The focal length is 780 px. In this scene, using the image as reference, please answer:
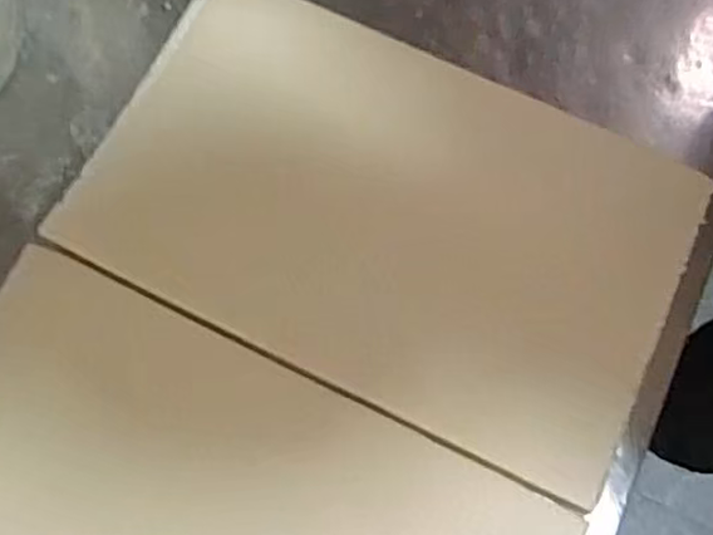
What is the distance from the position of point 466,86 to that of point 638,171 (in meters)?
0.11

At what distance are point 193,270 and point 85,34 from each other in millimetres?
177

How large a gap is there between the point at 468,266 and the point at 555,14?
18.1 cm

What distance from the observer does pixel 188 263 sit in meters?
0.40

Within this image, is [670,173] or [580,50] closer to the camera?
[670,173]

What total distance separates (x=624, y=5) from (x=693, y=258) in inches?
6.88

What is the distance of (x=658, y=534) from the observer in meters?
1.15

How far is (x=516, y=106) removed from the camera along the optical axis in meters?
0.44

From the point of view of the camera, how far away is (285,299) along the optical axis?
410 mm

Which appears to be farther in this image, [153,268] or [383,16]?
[383,16]

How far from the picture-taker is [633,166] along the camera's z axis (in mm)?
430

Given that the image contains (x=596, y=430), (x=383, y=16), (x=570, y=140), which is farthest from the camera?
(x=383, y=16)

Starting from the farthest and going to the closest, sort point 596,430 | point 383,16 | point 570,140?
point 383,16 > point 570,140 > point 596,430

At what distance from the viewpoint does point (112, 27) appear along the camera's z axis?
473mm

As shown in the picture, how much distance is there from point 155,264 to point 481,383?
179 millimetres

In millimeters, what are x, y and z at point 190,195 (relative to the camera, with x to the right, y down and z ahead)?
(-86, -39, 409)

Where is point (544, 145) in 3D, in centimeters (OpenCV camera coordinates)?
(10.7, -7.1, 43.5)

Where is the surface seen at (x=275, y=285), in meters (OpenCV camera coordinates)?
(-0.042, 0.009, 0.411)

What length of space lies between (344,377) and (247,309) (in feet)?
0.20

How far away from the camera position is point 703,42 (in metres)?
0.47

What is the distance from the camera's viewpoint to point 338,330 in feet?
1.34

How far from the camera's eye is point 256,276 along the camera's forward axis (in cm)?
41.0

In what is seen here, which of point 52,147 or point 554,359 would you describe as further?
point 52,147
